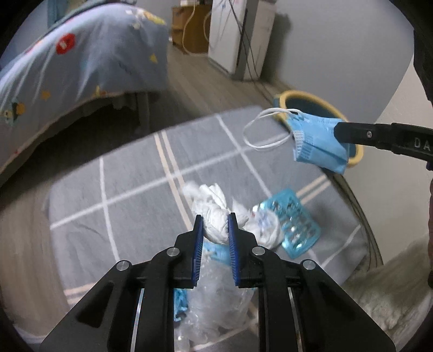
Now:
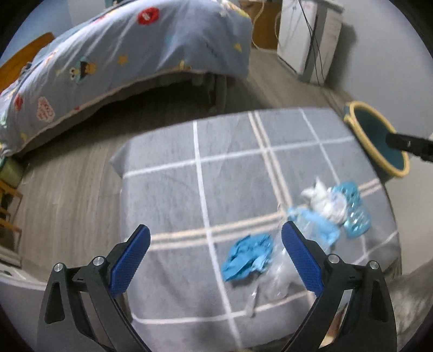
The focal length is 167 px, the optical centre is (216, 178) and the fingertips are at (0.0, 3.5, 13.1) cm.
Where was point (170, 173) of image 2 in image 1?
[83, 221]
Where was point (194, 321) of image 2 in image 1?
out of view
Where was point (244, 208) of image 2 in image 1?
[153, 250]
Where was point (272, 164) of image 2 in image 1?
[180, 192]
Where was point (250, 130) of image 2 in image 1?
[155, 156]
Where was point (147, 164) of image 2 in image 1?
[65, 213]
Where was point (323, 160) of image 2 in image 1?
[246, 172]
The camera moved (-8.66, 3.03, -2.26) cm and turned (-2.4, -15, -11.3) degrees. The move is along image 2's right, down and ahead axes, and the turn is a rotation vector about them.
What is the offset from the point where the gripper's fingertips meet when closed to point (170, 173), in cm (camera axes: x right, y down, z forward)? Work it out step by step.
In image 1: (83, 221)
Lens distortion: too large to triangulate
Depth by eye ≈ 27.2 cm
Right of the camera ≈ -7.7 cm
Down from the camera ≈ -1.0 cm
From the fingertips = (right, down, depth) - fingertips = (-7.7, -1.0, 27.2) - (0.0, 3.5, 13.1) = (-7.7, -4.5, 14.1) cm
Would closing now pinch that exact spot? no
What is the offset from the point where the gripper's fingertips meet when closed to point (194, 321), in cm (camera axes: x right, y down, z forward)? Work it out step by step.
In image 1: out of view, so can't triangulate
Depth by eye ≈ 16.1 cm
Right of the camera ≈ -2.9 cm
Down from the camera ≈ 19.1 cm
From the fingertips = (right, down, depth) - fingertips = (-2.9, 19.1, 16.1) - (0.0, 3.5, 13.1) = (-2.9, 15.6, 3.0) cm
Would closing now pinch that exact spot? no
